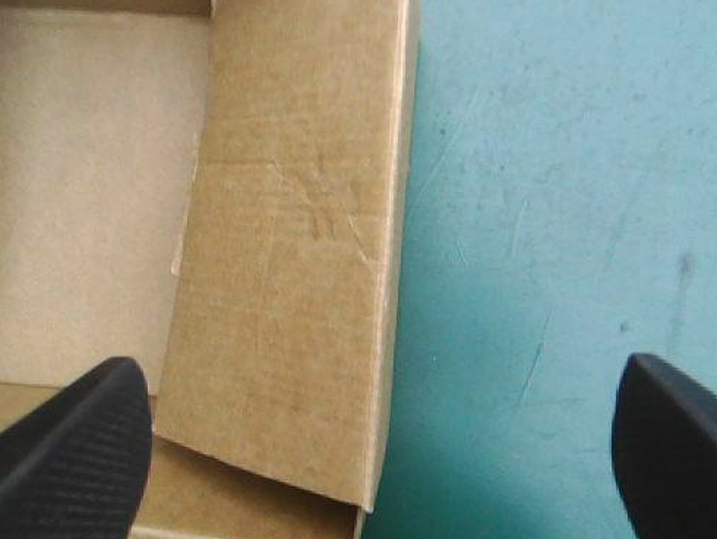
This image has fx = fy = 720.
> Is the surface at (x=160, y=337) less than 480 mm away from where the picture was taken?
yep
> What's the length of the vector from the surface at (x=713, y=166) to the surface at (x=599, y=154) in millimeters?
48
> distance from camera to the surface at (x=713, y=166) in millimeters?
310
